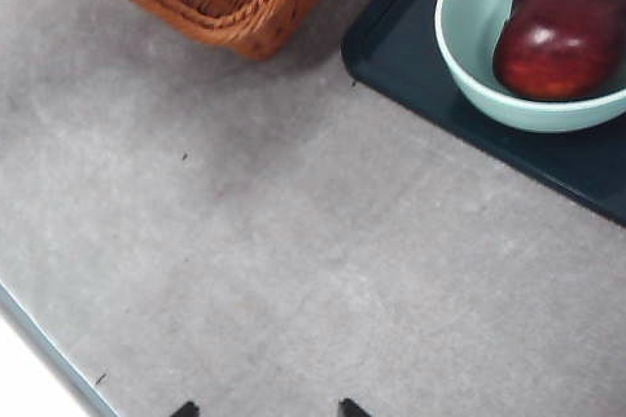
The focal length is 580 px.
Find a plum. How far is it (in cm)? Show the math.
Position in the image: (565, 34)
Endpoints: (509, 16), (624, 58)
Span in pixels = √((624 - 509)² + (58 - 16)²) = 122 px
Physical span ≈ 5.8 cm
Depth = focal length · physical span / span in pixels = 580 · 5.8 / 122 = 27.6 cm
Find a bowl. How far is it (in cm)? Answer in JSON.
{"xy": [476, 62], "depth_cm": 32.6}
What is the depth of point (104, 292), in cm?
38.6
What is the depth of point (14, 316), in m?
0.408
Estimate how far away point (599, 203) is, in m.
0.296
